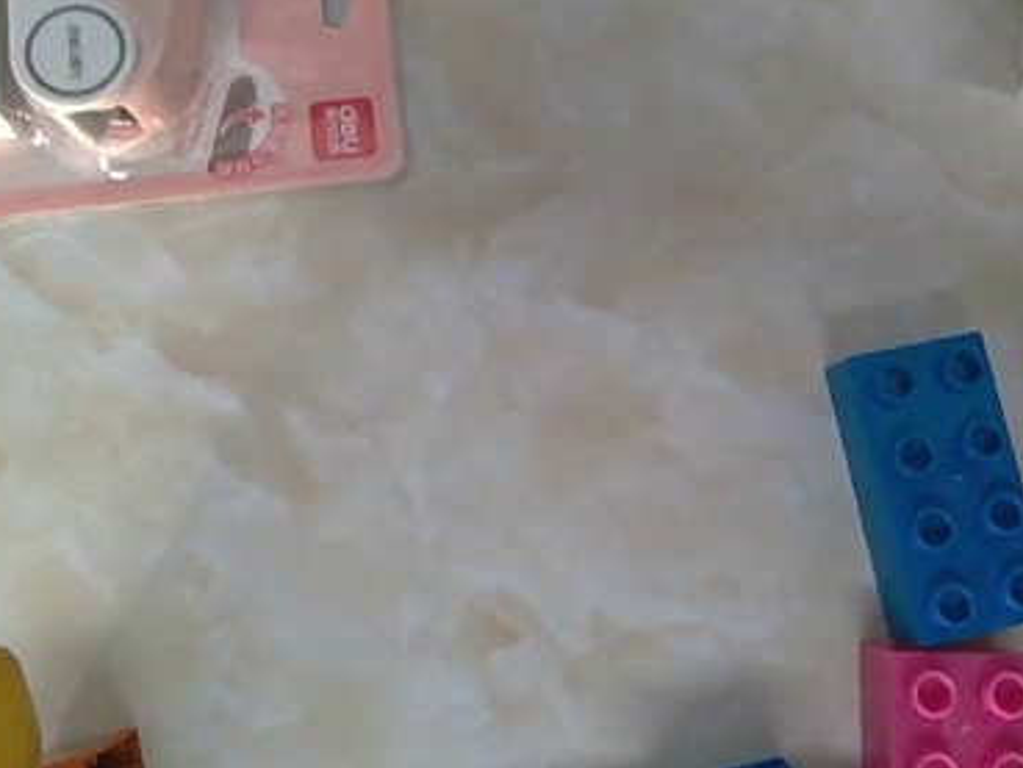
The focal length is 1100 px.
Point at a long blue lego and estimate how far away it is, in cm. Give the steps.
Position in the image: (941, 486)
Opposite edges: (901, 346), (978, 638)
Span in pixels = √((978 − 901)² + (638 − 346)²) = 302 px
True span ≈ 6.4 cm
Depth = focal length × true span / span in pixels = 1100 × 6.4 / 302 = 23.3 cm
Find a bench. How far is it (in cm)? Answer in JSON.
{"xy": [530, 195], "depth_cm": 26.3}
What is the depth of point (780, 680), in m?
0.24
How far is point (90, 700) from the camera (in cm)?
23.6
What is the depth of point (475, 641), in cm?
24.3
